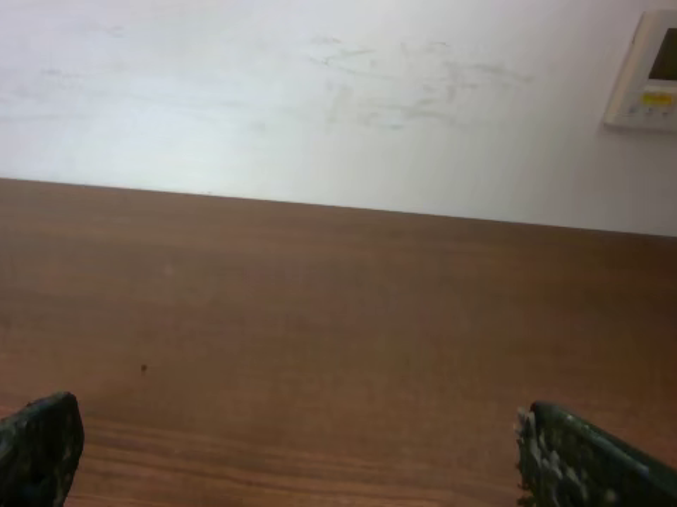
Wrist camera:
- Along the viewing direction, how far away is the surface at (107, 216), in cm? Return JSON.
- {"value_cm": 54.0}
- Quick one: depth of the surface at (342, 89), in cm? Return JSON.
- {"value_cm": 56.1}
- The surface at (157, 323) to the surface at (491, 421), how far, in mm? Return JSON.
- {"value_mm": 271}
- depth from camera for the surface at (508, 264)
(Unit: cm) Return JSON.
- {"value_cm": 53.8}
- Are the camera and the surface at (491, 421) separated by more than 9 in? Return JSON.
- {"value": true}
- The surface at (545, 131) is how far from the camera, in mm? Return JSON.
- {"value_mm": 588}
